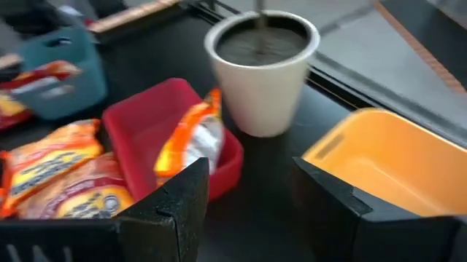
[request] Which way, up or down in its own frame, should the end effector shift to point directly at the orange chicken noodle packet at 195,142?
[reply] Down.
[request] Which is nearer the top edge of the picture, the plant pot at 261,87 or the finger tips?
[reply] The plant pot at 261,87.
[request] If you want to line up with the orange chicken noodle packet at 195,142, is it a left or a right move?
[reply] Left.
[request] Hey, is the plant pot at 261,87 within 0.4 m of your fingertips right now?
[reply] Yes.
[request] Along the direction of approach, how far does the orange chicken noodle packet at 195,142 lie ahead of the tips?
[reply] 4.6 in.
